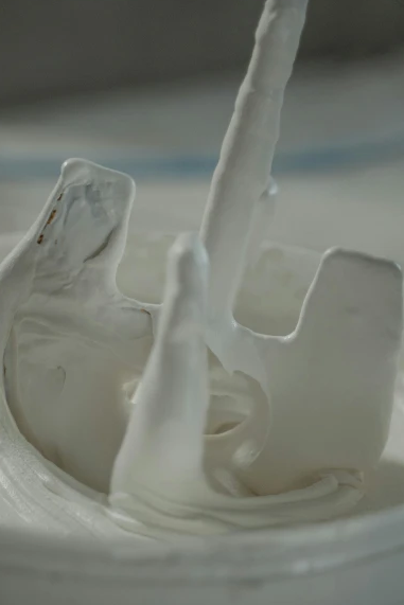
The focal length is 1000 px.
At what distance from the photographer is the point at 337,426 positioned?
1.07ft

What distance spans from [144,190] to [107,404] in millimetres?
367

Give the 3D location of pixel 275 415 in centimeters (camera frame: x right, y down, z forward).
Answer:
(2, 4, 33)

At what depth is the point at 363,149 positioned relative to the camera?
769 millimetres

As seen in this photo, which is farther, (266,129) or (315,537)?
(266,129)

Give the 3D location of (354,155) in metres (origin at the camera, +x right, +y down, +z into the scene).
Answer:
(0.12, -0.11, 0.76)

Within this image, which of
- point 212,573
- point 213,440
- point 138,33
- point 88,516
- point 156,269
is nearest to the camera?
point 212,573

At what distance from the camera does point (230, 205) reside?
33cm

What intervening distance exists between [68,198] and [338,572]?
0.56 ft

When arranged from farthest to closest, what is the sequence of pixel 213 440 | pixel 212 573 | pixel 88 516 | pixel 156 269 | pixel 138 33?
pixel 138 33 > pixel 156 269 > pixel 213 440 > pixel 88 516 > pixel 212 573

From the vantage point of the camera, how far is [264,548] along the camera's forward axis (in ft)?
0.73

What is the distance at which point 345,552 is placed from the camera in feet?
0.74

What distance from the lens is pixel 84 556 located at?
22 cm

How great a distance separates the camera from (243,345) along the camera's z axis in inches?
12.8

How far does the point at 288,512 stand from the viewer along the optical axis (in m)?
0.30

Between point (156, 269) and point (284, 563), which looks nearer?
point (284, 563)

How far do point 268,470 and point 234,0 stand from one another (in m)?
0.58

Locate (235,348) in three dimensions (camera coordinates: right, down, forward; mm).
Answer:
(11, 15, 323)

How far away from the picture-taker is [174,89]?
85cm

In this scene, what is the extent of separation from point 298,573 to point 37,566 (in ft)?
0.19

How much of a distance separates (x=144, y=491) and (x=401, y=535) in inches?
3.3

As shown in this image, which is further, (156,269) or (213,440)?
(156,269)

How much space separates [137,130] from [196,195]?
0.11 metres
